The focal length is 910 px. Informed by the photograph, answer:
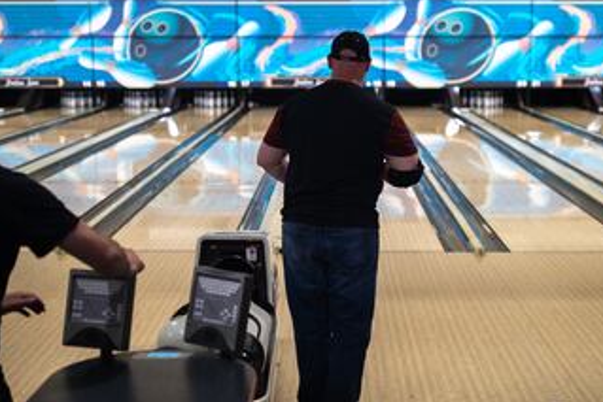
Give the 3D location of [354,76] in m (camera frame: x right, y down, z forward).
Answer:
(0.16, -0.38, 2.78)

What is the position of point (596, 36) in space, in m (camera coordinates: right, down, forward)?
(4.70, -2.62, 14.30)

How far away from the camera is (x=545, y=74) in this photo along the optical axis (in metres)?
14.4

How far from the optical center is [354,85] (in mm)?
2780

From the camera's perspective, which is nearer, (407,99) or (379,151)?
(379,151)

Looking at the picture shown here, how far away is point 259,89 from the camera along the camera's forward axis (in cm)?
1513

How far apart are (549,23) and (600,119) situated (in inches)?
83.8

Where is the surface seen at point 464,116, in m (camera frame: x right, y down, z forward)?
(2.43, -1.27, 13.49)

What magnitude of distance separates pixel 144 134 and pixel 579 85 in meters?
7.19

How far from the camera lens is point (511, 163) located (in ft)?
29.4

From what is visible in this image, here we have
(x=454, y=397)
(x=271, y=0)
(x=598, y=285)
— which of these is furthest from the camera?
(x=271, y=0)

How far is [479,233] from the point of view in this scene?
5975 millimetres

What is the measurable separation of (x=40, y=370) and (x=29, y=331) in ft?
1.66

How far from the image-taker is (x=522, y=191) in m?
7.40

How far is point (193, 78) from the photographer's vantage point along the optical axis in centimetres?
1465

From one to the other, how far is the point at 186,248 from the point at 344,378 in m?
2.88

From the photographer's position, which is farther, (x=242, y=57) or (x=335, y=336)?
(x=242, y=57)

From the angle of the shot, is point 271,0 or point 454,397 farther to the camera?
point 271,0

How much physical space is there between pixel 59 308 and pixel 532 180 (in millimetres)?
4859

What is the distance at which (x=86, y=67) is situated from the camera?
47.8ft

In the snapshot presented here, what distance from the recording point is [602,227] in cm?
612

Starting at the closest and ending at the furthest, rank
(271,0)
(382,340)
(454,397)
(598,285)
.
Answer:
(454,397) < (382,340) < (598,285) < (271,0)

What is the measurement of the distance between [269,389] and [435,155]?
683cm
